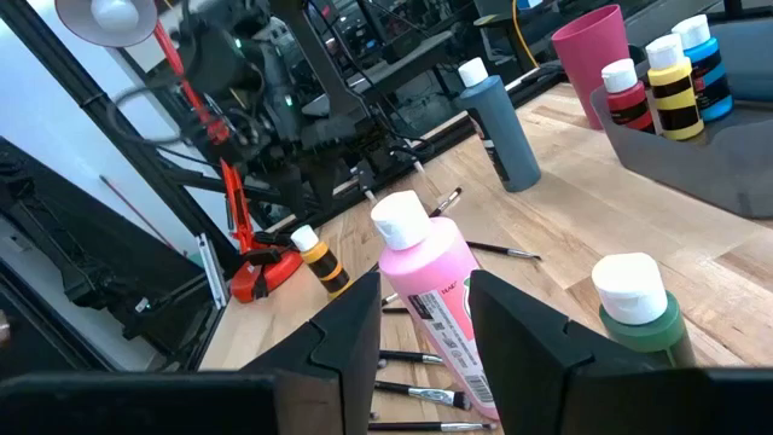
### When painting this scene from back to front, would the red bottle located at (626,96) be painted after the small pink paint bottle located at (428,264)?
no

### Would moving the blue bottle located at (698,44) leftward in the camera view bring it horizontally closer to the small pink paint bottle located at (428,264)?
yes

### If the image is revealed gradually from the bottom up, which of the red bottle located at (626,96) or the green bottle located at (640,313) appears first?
the green bottle

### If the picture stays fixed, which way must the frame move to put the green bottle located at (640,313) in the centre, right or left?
right

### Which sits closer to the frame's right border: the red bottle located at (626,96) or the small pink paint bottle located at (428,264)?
the red bottle

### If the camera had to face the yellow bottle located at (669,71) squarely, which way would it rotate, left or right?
right

